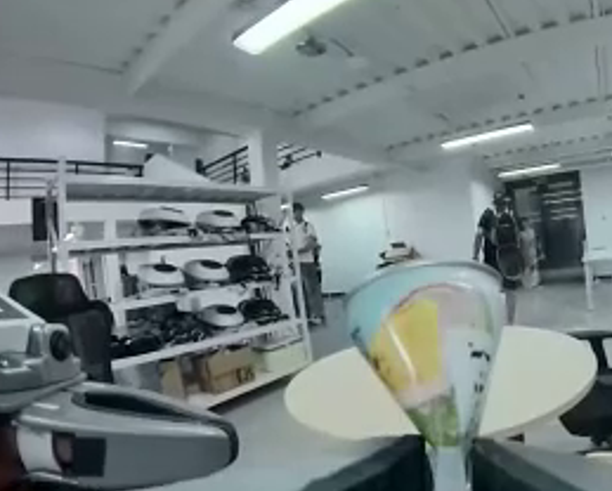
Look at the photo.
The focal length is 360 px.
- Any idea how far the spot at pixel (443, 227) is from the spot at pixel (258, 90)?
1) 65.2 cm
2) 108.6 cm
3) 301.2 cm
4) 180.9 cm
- 3
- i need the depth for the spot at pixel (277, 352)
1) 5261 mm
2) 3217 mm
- 2
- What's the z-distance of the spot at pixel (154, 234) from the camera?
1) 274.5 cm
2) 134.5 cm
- 1
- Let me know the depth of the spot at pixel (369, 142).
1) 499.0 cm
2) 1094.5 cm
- 1
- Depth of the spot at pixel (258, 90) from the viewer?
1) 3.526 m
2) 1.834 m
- 1
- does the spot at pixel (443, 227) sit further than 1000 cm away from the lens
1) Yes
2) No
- 2
